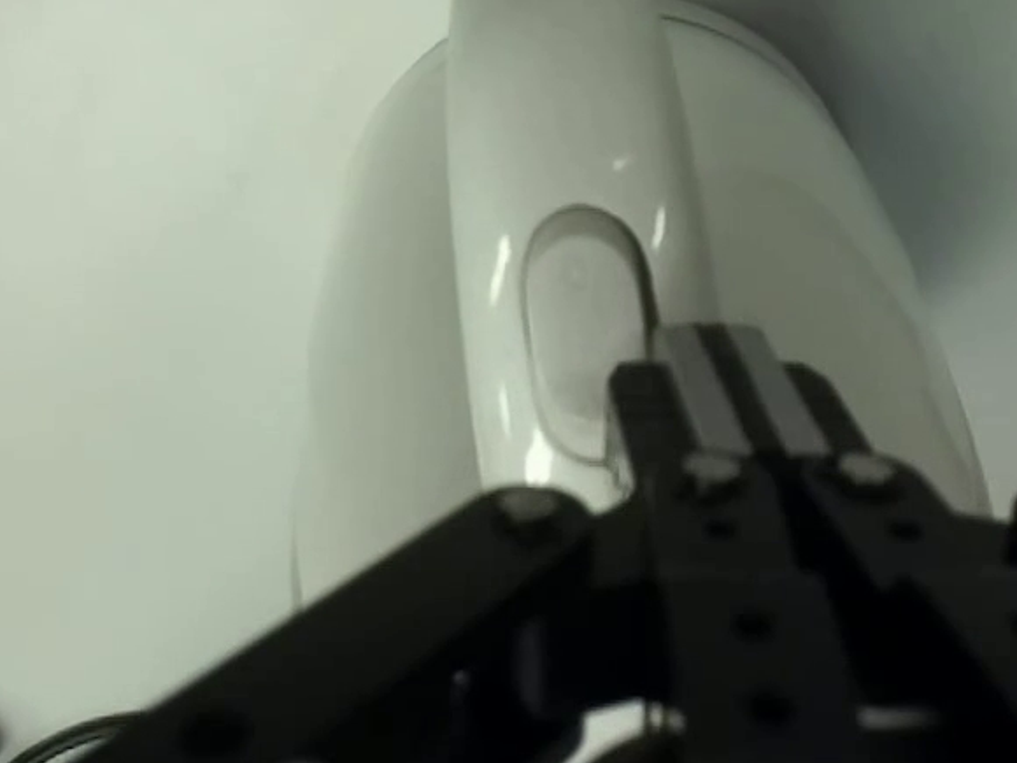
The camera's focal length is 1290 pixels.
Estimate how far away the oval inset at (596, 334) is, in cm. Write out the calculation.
True size ≈ 1.6 cm
Opposite edges: (525, 341), (650, 329)
Size in pixels = √((650 − 525)² + (341 − 329)²) = 126 px
Distance from the camera = focal length × true size / size in pixels = 1290 × 1.6 / 126 = 16.4 cm
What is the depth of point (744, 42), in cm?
35.5
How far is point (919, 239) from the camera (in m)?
0.397
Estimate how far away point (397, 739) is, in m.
0.098
